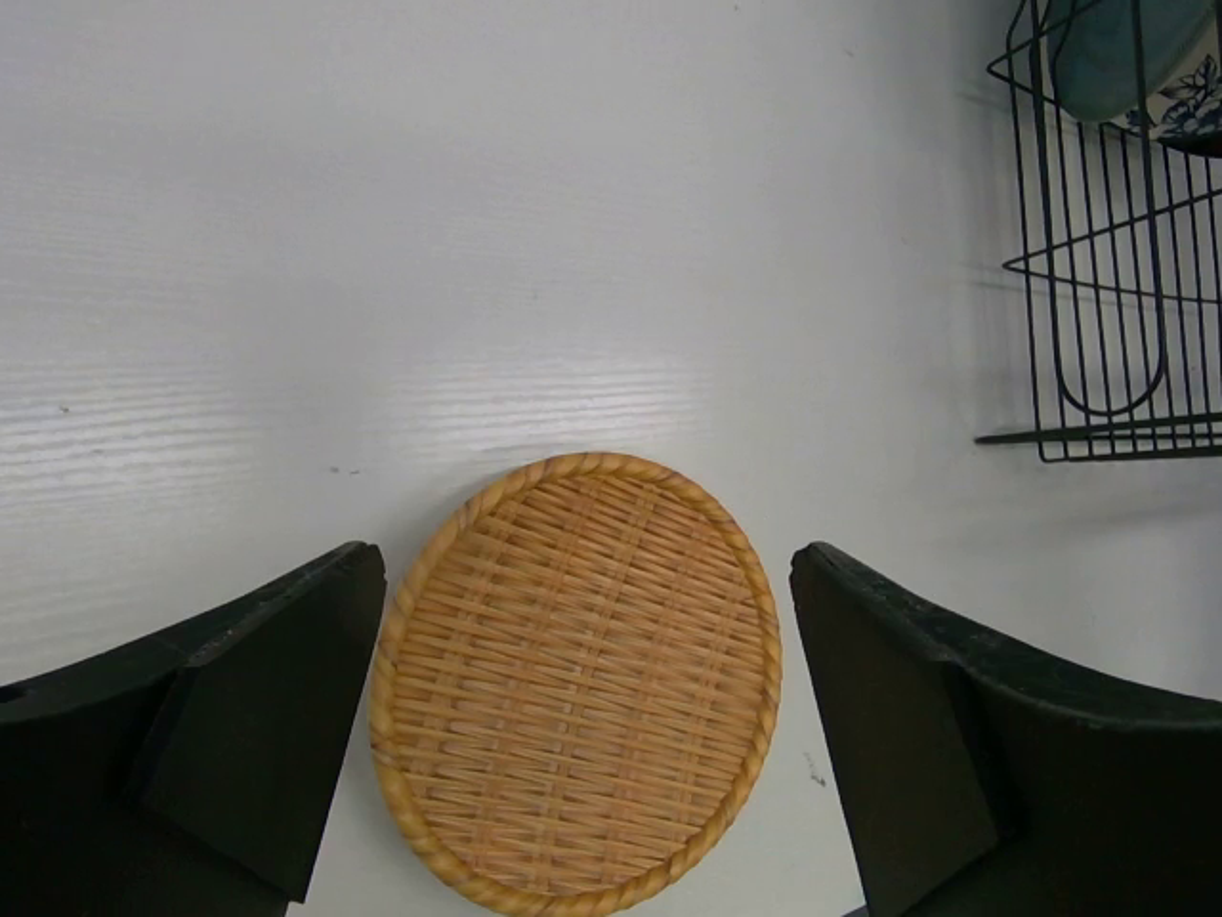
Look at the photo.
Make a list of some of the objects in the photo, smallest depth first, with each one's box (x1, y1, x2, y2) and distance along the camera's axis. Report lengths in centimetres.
1. round wicker tray: [370, 455, 781, 917], 28.9 cm
2. blue ceramic bowl: [1046, 0, 1222, 141], 44.9 cm
3. black wire dish rack: [978, 0, 1222, 462], 51.9 cm

